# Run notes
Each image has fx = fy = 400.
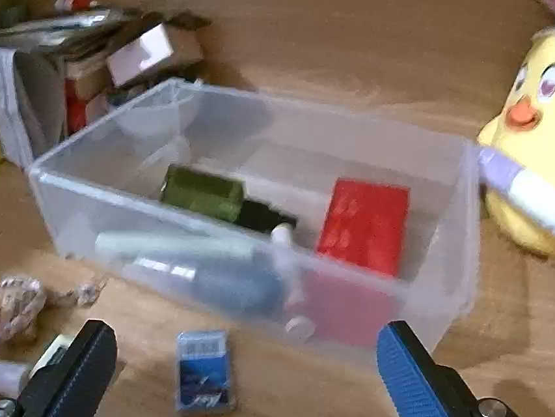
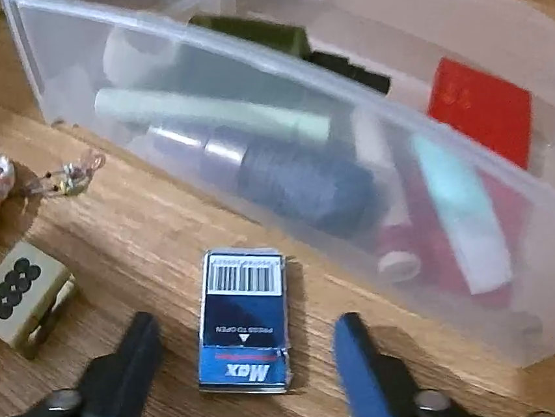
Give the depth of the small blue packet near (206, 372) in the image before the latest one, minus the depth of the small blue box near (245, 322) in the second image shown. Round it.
7 centimetres

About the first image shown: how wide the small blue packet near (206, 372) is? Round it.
3 centimetres

